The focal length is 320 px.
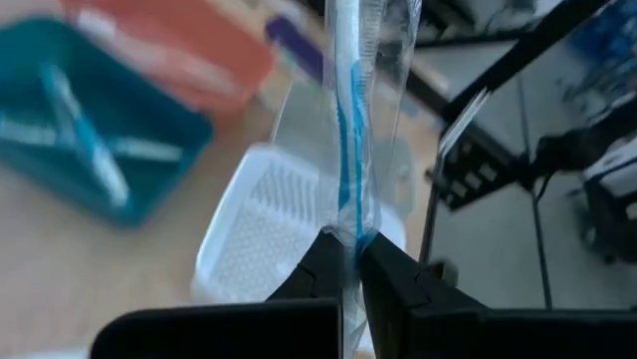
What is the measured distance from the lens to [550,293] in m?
2.18

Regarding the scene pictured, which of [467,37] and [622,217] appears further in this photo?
[622,217]

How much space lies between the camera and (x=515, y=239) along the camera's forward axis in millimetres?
2302

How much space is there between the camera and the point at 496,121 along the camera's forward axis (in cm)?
304.1

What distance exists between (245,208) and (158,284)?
0.11m

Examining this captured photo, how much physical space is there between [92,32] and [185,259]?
0.25 meters

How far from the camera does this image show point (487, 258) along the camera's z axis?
6.699 ft

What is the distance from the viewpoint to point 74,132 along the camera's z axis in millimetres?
303

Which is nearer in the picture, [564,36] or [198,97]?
[198,97]

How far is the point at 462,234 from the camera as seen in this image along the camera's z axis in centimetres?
203.1

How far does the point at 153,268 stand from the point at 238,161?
0.515 ft

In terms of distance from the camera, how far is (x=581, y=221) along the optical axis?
9.851ft

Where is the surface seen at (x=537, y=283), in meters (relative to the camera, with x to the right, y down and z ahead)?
(1.488, 0.689, 2.193)

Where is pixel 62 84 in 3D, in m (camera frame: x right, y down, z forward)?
(-0.257, -0.098, 0.317)

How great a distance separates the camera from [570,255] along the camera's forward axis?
2.56 meters

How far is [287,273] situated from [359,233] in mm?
280

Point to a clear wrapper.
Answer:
[350,119]

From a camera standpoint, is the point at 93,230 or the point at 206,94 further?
the point at 206,94
